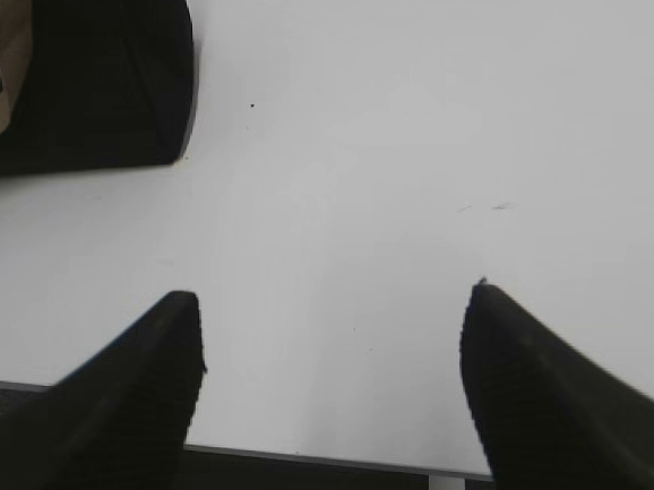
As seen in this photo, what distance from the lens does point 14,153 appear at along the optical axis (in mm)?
412

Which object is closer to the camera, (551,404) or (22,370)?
(551,404)

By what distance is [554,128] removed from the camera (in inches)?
17.11

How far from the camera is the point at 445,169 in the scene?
16.47 inches

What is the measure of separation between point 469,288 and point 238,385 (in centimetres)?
15.9

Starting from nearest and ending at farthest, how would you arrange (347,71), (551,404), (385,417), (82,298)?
(551,404), (385,417), (82,298), (347,71)

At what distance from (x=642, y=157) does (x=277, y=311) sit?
0.974 ft

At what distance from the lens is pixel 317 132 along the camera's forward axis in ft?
1.450

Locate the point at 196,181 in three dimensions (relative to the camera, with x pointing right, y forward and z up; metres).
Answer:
(-0.099, 0.421, 0.048)

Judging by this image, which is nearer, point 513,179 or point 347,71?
point 513,179

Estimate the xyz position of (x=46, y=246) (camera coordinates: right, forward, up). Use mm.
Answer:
(-196, 397, 0)

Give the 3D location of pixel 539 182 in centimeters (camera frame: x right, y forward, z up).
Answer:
(15.7, 40.8, 4.6)

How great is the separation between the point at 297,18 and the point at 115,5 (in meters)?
0.212

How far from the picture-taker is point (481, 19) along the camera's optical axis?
504 mm

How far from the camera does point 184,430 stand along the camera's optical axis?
0.366 ft

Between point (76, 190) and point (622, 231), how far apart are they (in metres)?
0.396

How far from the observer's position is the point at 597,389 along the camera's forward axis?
0.264 feet

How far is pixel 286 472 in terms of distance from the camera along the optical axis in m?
0.419

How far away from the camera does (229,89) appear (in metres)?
0.470

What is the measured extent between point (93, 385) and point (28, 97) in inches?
14.27

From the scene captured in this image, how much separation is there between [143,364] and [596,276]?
1.141ft

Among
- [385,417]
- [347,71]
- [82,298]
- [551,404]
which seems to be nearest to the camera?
[551,404]
